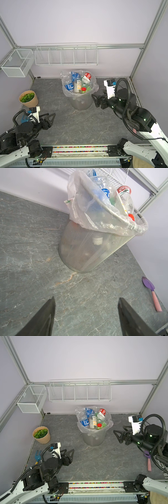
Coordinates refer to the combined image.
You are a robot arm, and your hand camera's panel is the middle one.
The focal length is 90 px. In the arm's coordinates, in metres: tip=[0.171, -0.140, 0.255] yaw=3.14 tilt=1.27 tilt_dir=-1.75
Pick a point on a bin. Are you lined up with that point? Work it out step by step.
Bin: at (90, 249)
Going straight down, the gripper lands at: (37, 331)
Error right in the image ≈ 0.081 m
Error up in the image ≈ 0.188 m
Image right, in the arm's axes = (cos(yaw), sin(yaw)) = (cos(3.14), sin(3.14)) = (-1.000, 0.002)
Image up, in the arm's axes = (-sin(yaw), cos(yaw)) = (-0.002, -1.000)
Move = error right · image right + error up · image up = 0.081 · (-1.000, 0.002) + 0.188 · (-0.002, -1.000) = (-0.081, -0.188) m
Target = tip + move = (0.171, -0.140) + (-0.081, -0.188) = (0.090, -0.328) m
Length of the move = √((-0.081)² + (-0.188)²) = 0.205 m
Lined up (within 0.02 m)? 0.205 ≥ 0.02, so no
